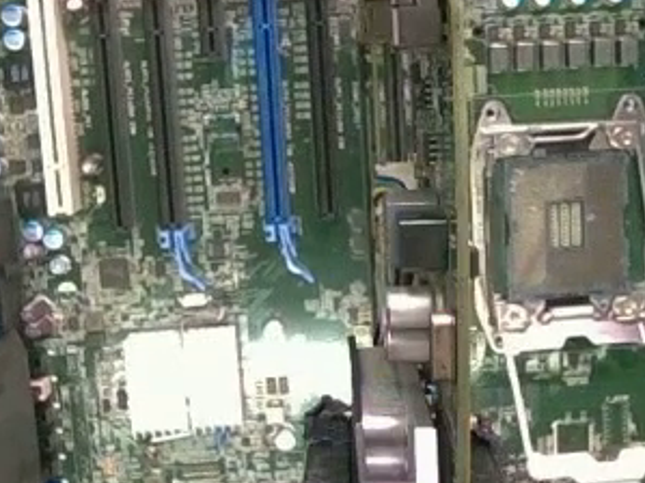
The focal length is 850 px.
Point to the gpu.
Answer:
(402, 268)

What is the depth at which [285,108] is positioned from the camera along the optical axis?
330 millimetres

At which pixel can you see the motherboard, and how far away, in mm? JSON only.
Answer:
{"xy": [203, 108], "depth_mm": 331}

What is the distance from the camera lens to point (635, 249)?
1.130ft

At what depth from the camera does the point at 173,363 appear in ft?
1.132

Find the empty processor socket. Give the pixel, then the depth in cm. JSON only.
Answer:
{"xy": [561, 218], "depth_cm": 34.1}

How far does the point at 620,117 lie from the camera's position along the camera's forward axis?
33.4 cm

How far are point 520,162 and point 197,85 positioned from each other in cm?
13.1

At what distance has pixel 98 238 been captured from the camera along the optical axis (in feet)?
1.116

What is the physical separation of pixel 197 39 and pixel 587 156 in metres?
0.161

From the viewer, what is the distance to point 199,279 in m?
0.342

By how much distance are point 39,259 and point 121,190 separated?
42mm

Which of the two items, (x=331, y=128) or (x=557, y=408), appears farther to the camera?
(x=557, y=408)

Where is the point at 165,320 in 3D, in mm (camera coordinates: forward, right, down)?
(346, -63, 31)

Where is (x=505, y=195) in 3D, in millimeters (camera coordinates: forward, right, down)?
(338, 74, -19)

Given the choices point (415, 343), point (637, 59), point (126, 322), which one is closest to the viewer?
point (415, 343)

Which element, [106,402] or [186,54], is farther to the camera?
[106,402]

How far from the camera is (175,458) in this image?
358mm

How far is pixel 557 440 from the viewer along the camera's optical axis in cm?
36.1

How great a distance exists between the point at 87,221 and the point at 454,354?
9.44 inches
